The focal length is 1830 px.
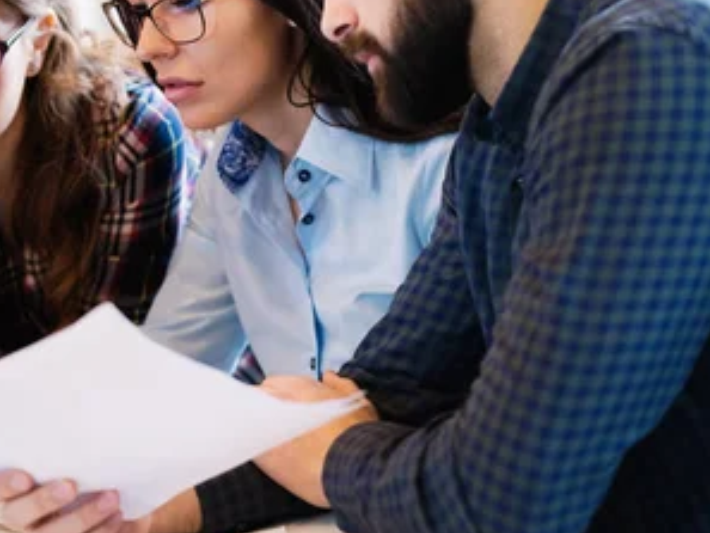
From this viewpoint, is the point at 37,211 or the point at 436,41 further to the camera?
the point at 37,211

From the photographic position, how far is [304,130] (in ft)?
6.67

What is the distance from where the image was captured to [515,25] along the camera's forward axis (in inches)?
52.6

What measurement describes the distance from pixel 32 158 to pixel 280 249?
17.4 inches

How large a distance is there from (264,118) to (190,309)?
25cm

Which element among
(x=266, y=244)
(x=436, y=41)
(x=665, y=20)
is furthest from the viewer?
(x=266, y=244)

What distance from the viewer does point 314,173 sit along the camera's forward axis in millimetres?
1964

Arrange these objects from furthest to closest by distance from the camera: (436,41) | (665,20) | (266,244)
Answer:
(266,244)
(436,41)
(665,20)

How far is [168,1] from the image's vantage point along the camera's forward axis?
1.98 metres

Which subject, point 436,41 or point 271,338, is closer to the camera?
point 436,41

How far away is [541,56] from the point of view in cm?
129

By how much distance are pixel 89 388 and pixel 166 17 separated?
0.92 metres

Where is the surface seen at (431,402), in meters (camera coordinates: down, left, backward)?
(0.11, -0.06, -1.45)

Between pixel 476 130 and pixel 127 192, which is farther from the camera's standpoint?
pixel 127 192

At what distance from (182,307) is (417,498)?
0.98 metres

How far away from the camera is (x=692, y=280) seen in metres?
1.09

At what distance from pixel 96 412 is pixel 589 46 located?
1.27ft

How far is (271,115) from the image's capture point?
6.66 ft

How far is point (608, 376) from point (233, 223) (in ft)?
3.33

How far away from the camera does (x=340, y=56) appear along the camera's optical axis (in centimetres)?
197

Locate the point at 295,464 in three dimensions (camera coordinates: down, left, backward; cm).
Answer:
(15, 5, -140)

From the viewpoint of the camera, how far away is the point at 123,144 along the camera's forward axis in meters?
2.29

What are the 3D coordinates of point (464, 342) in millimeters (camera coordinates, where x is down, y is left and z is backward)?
(62, -88, -1482)
